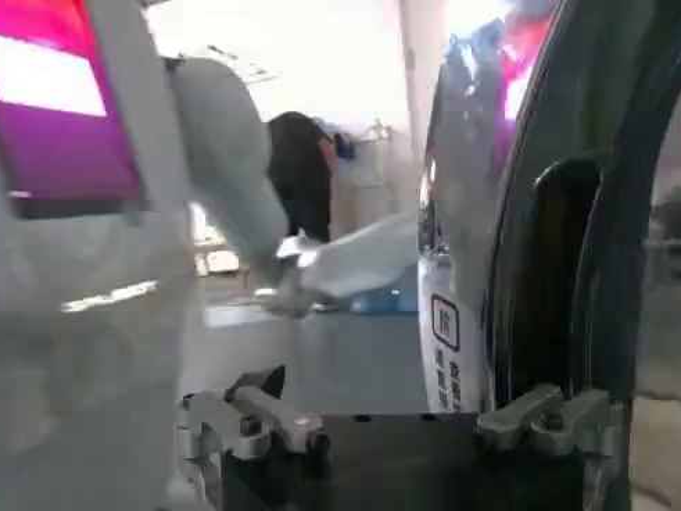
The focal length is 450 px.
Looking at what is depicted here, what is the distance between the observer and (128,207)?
11.34 inches

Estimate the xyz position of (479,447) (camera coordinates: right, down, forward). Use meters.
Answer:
(0.037, 0.051, 0.118)

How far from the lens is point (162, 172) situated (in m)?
0.326

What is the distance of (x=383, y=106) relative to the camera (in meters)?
3.675

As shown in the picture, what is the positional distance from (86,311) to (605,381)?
26.2 cm

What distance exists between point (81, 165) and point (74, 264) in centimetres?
5.6

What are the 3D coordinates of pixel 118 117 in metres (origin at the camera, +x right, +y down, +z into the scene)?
(-0.141, -0.088, 0.296)

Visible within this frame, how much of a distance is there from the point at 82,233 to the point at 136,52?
15.0 centimetres

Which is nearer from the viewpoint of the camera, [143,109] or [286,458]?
[286,458]

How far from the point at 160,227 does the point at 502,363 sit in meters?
0.246

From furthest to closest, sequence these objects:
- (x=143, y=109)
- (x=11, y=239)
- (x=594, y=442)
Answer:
1. (x=143, y=109)
2. (x=11, y=239)
3. (x=594, y=442)

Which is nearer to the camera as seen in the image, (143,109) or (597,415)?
(597,415)

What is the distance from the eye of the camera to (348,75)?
11.952ft

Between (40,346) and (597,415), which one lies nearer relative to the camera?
(597,415)

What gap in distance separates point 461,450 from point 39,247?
8.88 inches

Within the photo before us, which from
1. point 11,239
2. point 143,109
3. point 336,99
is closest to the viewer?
point 11,239

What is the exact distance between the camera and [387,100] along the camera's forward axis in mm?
3664

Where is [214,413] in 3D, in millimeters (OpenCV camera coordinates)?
(-35, 44, 128)

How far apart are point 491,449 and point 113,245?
0.245 meters

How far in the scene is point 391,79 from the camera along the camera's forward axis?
3.630m

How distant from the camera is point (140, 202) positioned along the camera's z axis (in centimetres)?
29.8

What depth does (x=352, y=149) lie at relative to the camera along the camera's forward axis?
3745 mm

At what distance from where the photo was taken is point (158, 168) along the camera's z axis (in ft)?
1.055
